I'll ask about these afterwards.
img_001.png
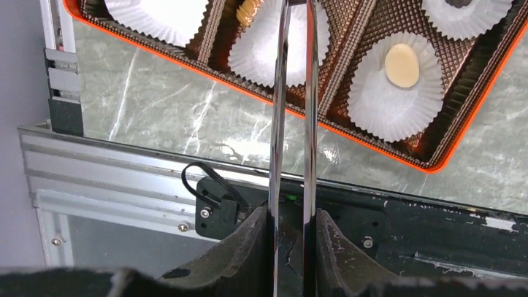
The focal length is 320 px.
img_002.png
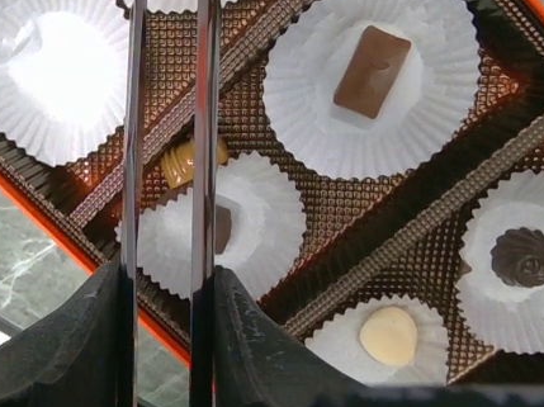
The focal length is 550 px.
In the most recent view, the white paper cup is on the left.
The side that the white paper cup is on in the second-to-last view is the right.
